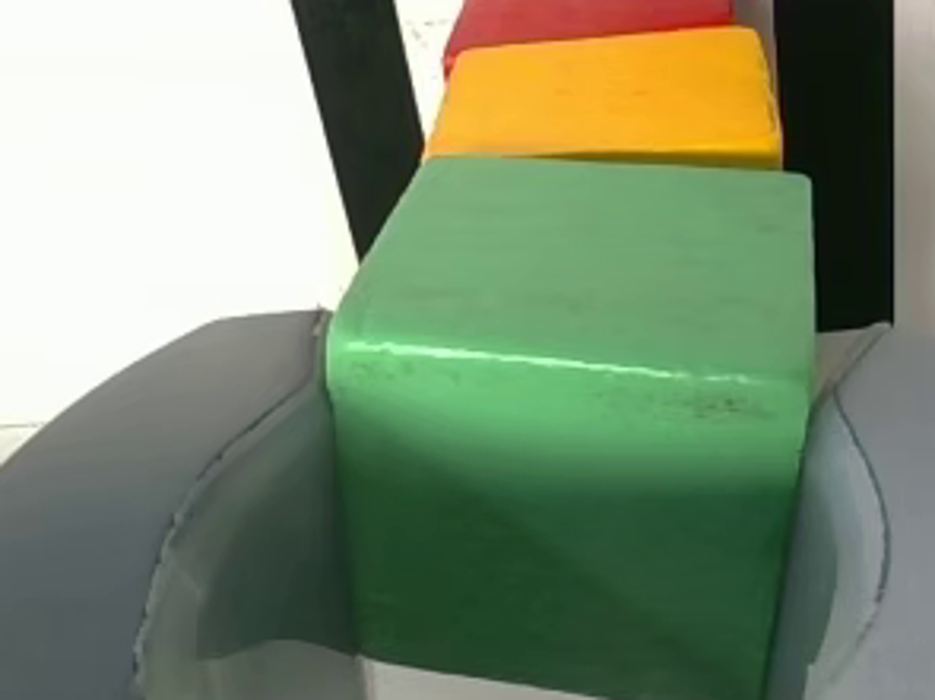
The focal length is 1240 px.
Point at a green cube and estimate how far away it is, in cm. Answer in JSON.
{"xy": [572, 343], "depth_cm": 9.8}
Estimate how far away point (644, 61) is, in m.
0.154
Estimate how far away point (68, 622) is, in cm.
8.2
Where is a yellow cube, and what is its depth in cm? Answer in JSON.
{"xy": [676, 96], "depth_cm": 14.5}
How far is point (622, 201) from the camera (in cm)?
11.7
